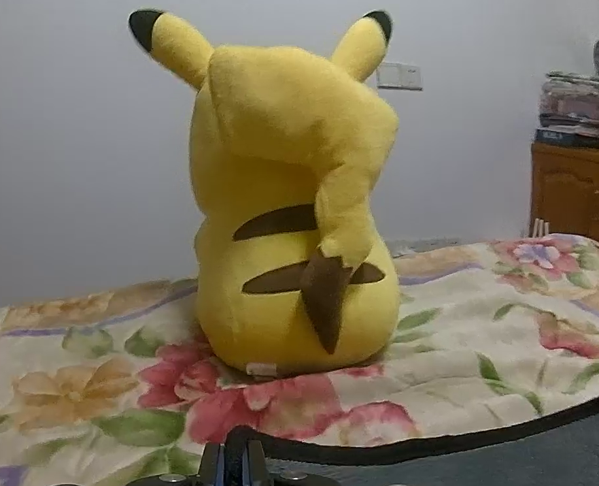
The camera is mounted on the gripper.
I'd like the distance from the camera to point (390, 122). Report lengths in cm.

That's 48.7 centimetres.

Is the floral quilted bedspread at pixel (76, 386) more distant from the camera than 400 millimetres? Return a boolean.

true

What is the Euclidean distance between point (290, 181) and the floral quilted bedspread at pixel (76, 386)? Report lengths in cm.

Around 31.8 centimetres, point to point.

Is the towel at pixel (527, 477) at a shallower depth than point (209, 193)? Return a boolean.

true

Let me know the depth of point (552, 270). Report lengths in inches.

It's roughly 32.8 inches from the lens.

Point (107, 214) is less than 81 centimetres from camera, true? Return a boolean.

false

